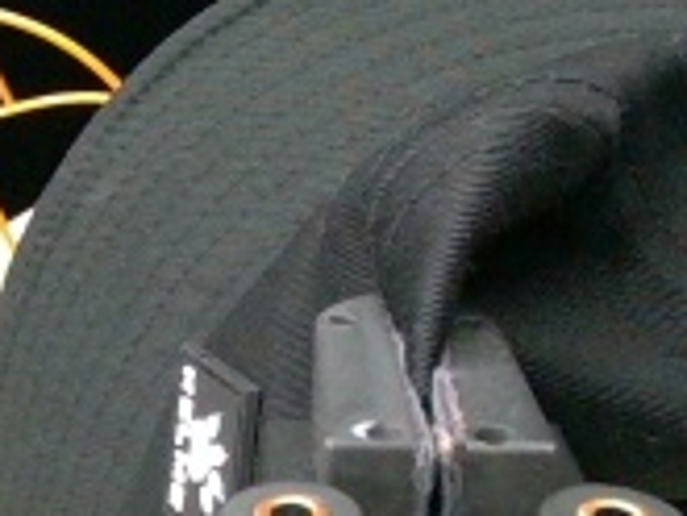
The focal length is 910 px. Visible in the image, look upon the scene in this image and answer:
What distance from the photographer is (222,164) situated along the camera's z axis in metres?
0.15

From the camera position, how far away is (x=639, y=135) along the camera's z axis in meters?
0.12

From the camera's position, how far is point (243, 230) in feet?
0.48

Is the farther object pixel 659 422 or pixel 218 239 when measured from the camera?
pixel 218 239

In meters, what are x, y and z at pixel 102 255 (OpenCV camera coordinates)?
(-0.043, 0.000, 0.160)

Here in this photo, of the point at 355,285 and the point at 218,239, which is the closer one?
the point at 355,285

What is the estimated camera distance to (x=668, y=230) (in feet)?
0.38

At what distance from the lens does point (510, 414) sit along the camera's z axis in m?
0.08

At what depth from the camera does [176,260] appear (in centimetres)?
15.1

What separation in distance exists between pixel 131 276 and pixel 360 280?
5.6 cm

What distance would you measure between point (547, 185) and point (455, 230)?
0.49 inches

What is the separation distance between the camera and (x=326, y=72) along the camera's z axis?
15.3 cm

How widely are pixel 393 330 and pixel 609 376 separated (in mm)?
26

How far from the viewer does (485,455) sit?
0.08 m

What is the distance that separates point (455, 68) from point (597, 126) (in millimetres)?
49

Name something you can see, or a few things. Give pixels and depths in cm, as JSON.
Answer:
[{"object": "hat", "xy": [589, 218], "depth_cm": 11.3}]

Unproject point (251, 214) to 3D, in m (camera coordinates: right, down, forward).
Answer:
(-0.015, -0.007, 0.146)
